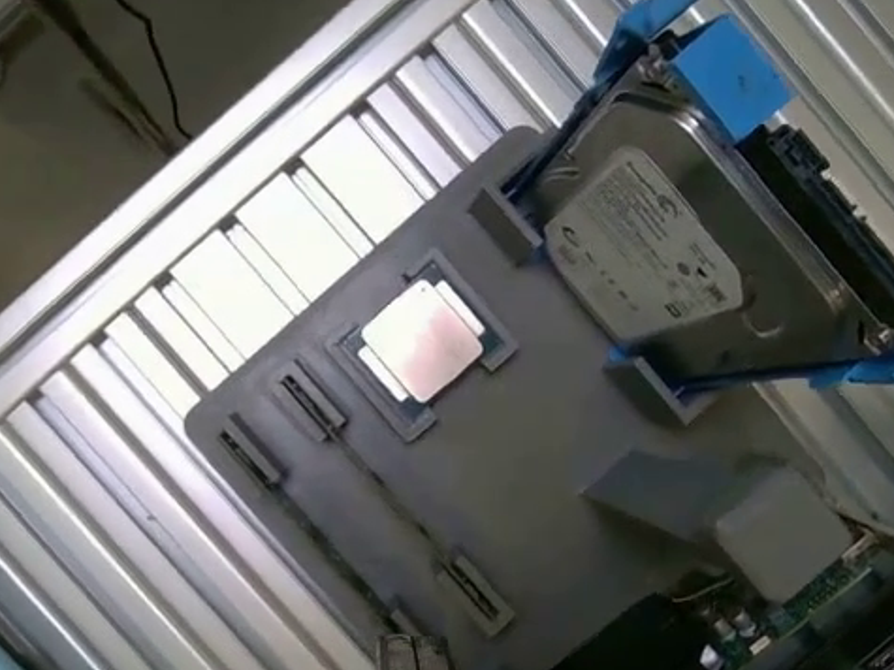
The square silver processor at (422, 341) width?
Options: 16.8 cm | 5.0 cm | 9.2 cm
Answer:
5.0 cm
